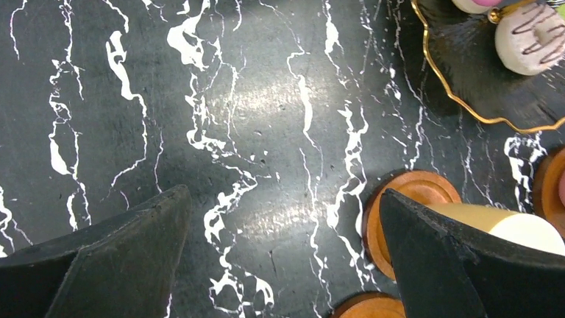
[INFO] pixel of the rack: Not in this picture.
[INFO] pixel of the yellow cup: <509, 227>
